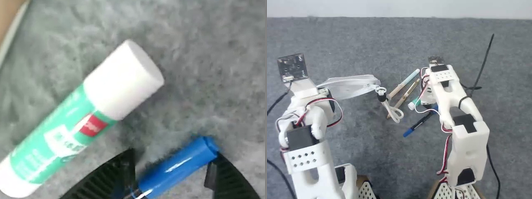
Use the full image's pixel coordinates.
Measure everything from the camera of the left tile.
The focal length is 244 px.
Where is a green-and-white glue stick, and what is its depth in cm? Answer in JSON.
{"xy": [79, 135], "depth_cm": 9.2}
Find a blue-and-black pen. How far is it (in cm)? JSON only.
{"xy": [174, 170], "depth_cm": 11.4}
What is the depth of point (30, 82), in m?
0.10
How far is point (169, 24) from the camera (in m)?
0.09
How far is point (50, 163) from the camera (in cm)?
9.8
